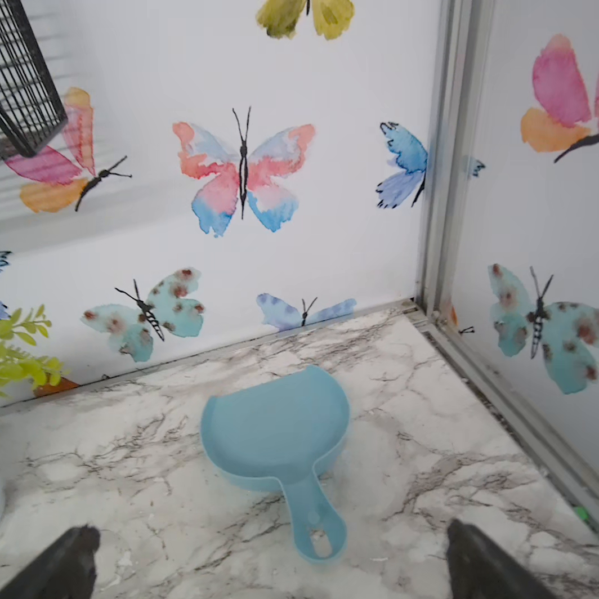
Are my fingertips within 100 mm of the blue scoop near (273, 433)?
no
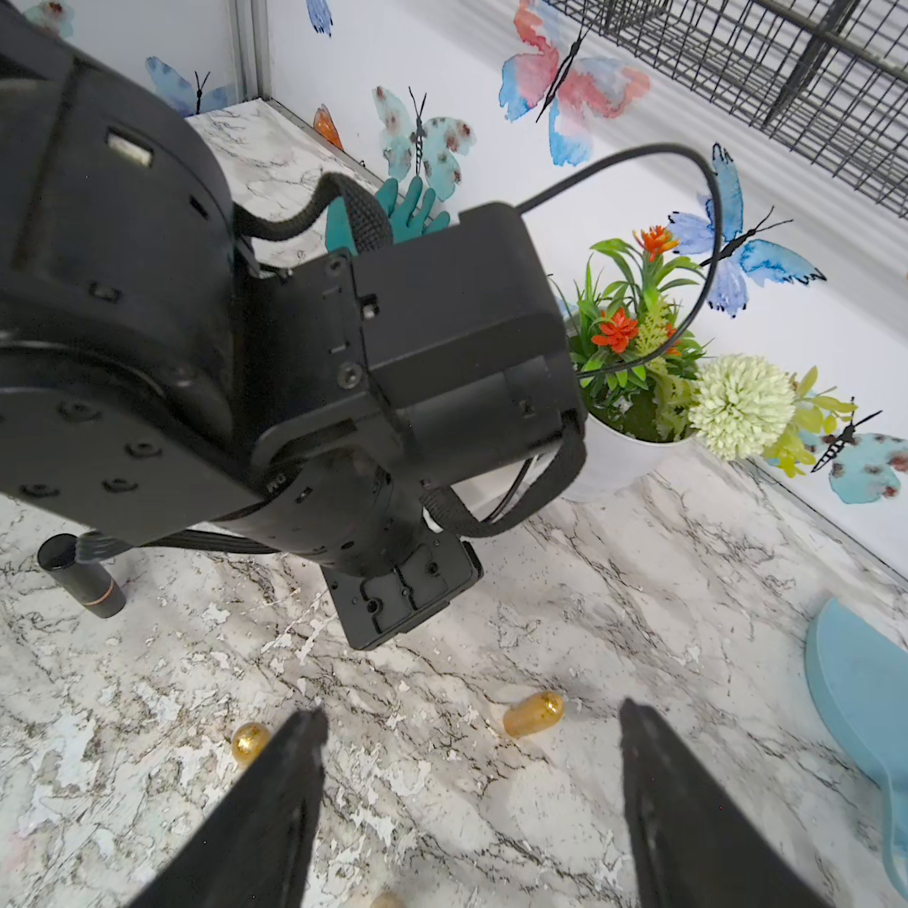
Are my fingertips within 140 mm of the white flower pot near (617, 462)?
no
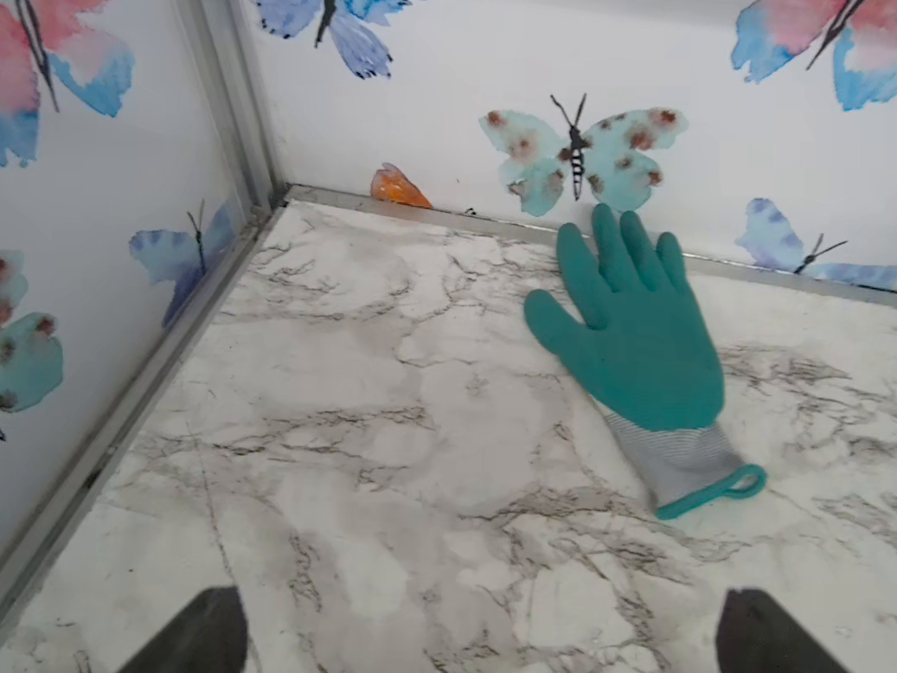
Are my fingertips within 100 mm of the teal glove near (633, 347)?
no
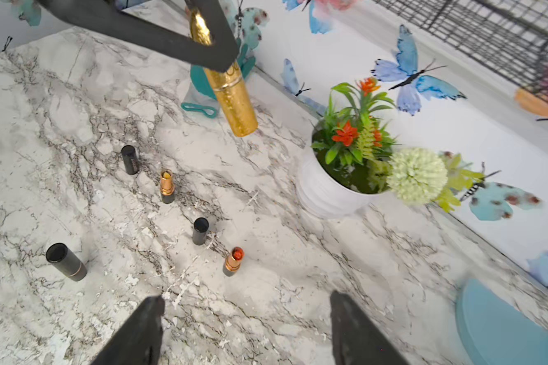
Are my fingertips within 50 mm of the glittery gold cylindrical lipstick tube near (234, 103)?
no
